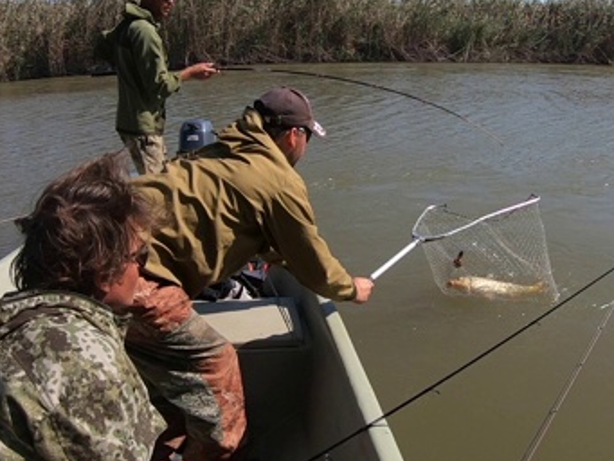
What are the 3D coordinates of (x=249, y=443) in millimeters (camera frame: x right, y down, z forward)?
(-234, 898, 3167)

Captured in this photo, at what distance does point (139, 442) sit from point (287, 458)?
1.67 metres

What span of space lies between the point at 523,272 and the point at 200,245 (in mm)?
3171

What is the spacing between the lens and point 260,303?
3.37 meters

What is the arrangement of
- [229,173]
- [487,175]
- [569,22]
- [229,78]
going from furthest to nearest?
[569,22]
[229,78]
[487,175]
[229,173]

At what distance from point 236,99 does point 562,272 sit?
26.9ft

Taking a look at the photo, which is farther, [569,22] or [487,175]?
[569,22]

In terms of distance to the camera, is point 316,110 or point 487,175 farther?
point 316,110

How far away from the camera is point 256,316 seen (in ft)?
10.7

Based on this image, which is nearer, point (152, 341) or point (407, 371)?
point (152, 341)

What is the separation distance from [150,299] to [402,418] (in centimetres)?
178

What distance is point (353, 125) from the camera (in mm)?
10688

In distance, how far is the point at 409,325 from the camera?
4.62 m

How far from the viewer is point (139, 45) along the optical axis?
14.4ft

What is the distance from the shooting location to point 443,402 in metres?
3.77

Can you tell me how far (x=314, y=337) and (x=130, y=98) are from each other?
222cm

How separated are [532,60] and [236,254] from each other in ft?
65.6

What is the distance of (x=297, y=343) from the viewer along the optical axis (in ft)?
10.3

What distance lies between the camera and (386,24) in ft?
62.4

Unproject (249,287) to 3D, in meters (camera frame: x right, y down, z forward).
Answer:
(-0.30, 0.30, 4.00)

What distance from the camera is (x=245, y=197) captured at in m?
2.38

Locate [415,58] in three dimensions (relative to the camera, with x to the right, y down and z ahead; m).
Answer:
(2.94, -4.71, 19.51)

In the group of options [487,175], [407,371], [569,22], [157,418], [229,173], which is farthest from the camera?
[569,22]
